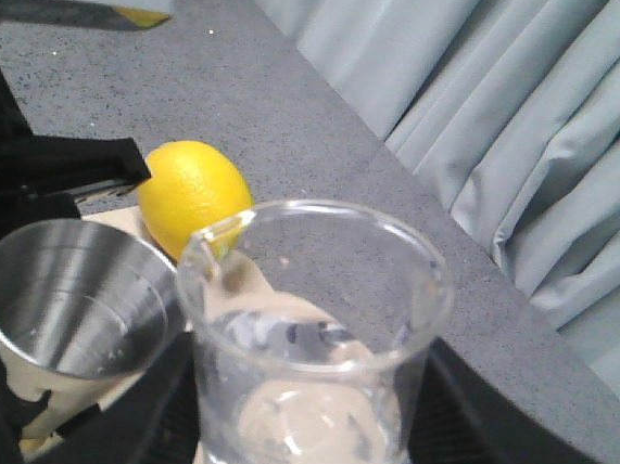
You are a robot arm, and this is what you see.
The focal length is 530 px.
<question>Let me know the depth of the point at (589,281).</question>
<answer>51.8 cm</answer>
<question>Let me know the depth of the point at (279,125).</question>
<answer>54.8 cm</answer>
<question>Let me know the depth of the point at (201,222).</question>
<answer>29.5 cm</answer>
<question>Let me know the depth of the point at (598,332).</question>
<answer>55.6 cm</answer>
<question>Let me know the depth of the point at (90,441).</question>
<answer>7.4 cm</answer>
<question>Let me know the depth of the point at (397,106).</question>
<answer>62.9 cm</answer>
